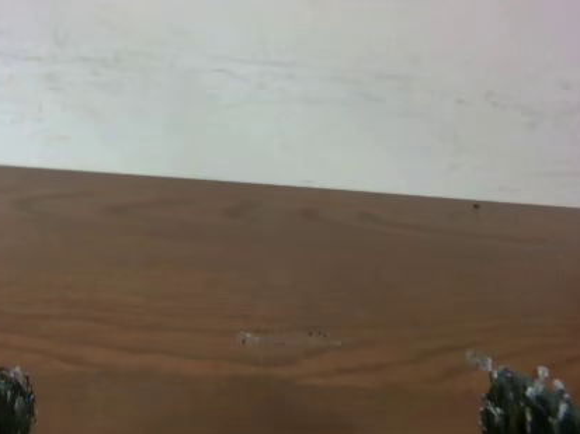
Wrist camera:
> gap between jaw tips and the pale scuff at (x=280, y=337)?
270 mm
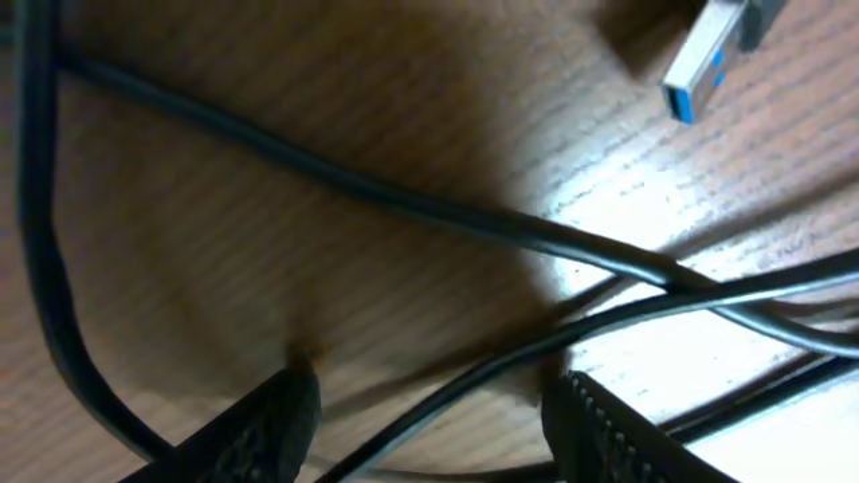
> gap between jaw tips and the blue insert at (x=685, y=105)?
73 mm
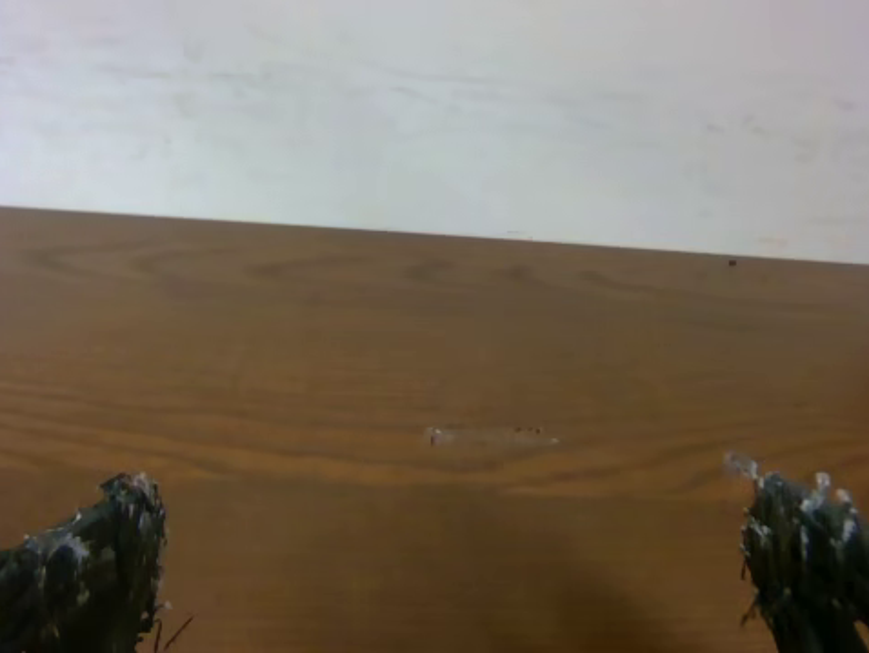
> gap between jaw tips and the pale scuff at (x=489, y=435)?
271 mm
